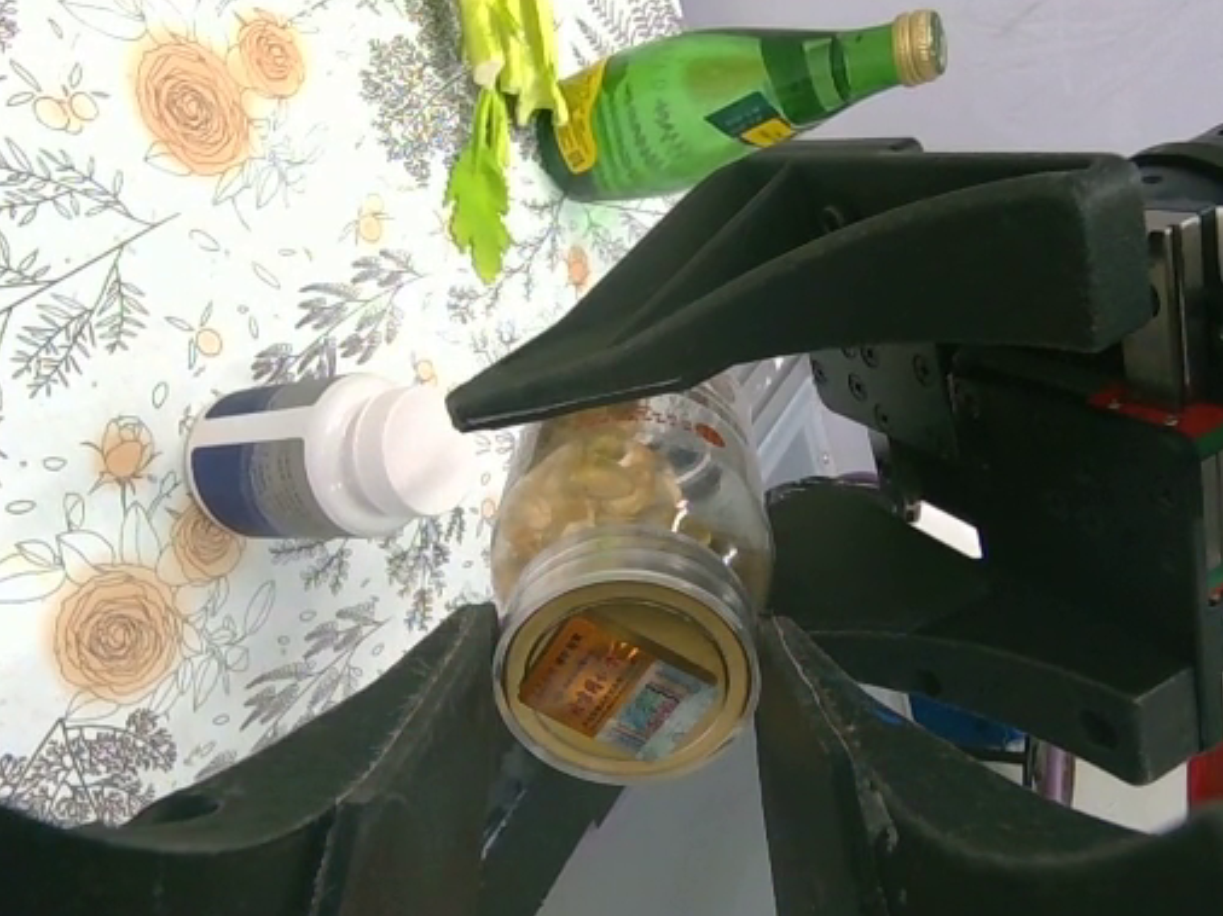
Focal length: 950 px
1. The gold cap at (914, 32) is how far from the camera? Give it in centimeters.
38 cm.
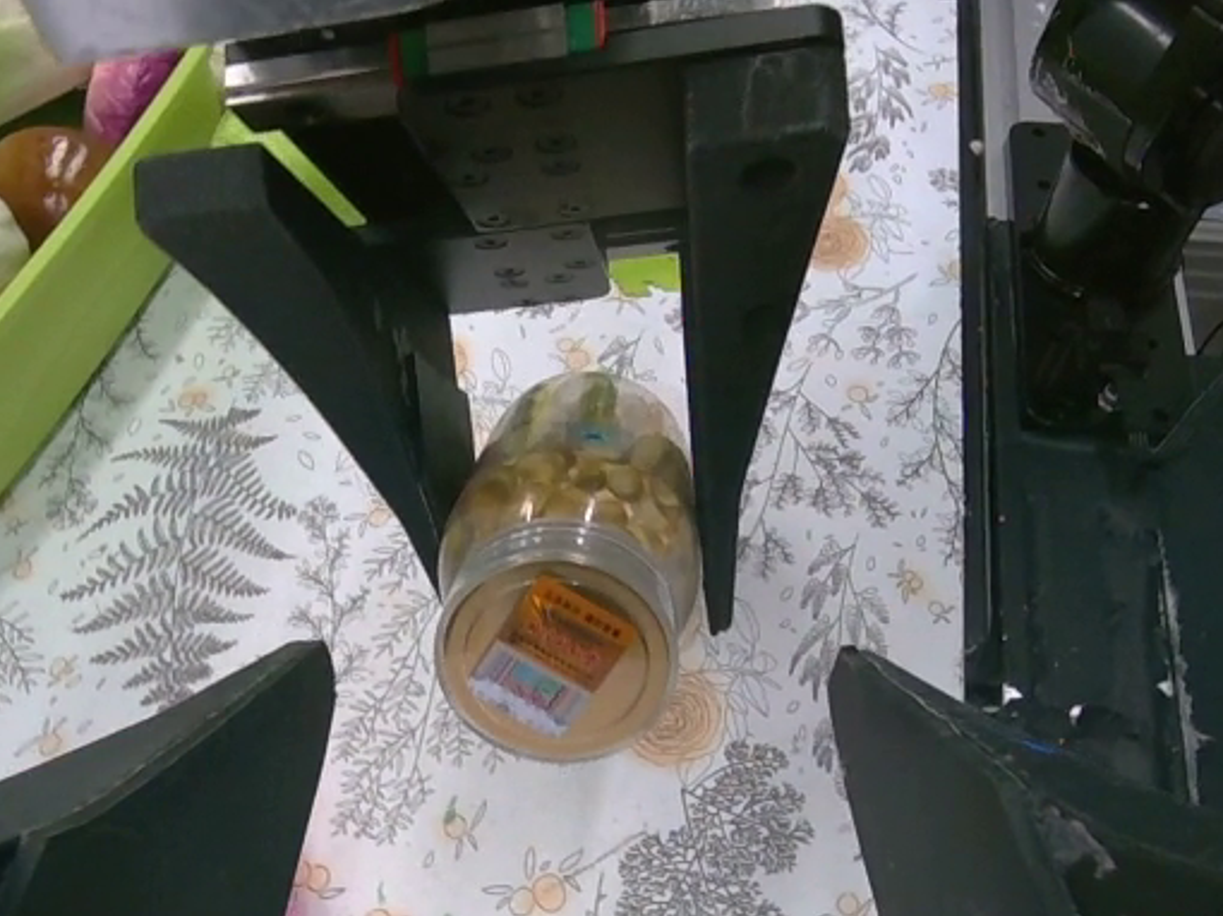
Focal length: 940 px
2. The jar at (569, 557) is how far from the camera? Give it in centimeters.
15 cm.
